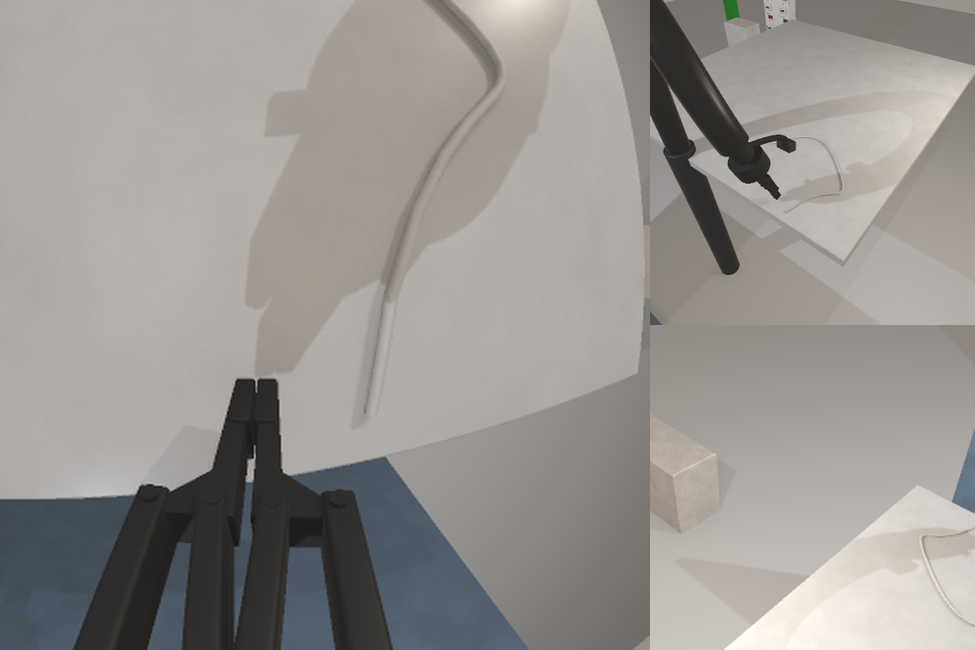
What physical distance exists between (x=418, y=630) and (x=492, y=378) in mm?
386

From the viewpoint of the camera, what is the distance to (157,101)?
0.378 ft

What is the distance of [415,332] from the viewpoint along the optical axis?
152 mm

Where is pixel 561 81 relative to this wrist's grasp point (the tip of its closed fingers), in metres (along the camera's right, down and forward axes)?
(0.142, -0.144, 0.021)

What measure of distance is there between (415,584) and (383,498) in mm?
205

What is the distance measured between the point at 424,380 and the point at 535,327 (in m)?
0.062

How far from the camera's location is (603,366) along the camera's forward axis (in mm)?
185

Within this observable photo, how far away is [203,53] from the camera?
0.115 m

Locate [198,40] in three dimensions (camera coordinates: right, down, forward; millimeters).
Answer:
(-44, -104, 114)

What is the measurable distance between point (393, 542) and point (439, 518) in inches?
28.41

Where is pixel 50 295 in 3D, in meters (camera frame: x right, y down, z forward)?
(-0.098, -0.011, 0.119)

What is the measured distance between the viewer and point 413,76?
0.438ft

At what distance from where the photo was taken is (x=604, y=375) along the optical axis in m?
0.186

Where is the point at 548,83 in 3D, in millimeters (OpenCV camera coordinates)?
(111, -115, 148)

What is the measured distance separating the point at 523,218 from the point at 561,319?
53 mm

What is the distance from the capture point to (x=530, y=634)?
151.9 centimetres

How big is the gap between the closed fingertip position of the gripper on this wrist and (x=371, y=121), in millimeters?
107

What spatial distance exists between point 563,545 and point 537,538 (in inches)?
9.38

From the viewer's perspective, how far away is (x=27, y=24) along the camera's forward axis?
0.093 meters

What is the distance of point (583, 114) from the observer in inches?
6.10
